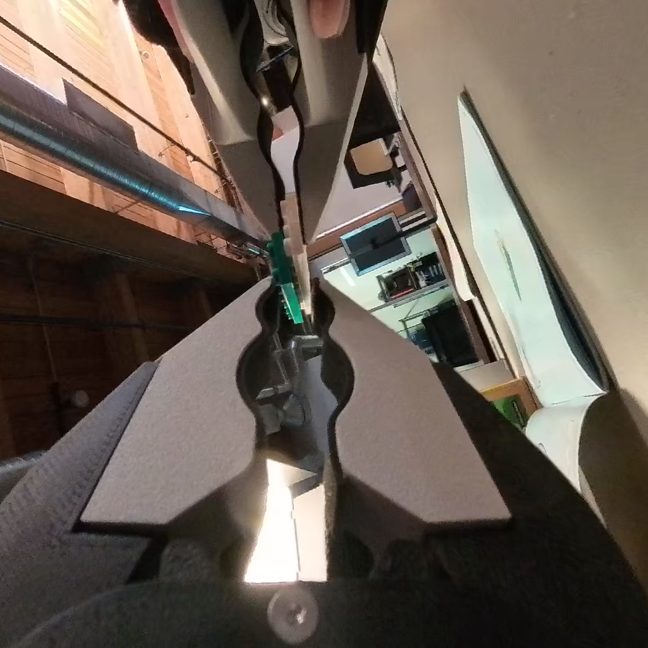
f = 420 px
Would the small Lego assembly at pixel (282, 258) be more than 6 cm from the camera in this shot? yes
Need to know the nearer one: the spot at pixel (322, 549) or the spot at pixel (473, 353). spot at pixel (322, 549)
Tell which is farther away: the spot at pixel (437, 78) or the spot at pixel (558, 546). spot at pixel (437, 78)
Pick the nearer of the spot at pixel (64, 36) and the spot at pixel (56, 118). spot at pixel (56, 118)
